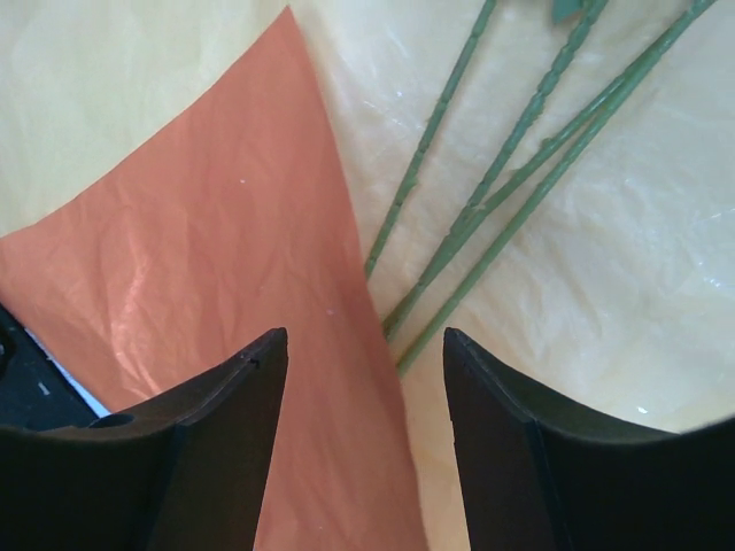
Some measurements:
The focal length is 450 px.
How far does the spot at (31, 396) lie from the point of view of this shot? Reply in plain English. The spot at (31, 396) lies at roughly 342 mm from the camera.
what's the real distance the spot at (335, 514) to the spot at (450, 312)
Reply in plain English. A straight line from the spot at (335, 514) to the spot at (450, 312) would be 138 mm long.
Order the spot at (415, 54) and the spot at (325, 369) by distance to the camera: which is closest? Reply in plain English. In this photo, of the spot at (415, 54) and the spot at (325, 369), the one closer to the camera is the spot at (415, 54).
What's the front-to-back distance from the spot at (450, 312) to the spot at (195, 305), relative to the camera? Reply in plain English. From the camera, the spot at (195, 305) is more distant than the spot at (450, 312) by 51 mm.
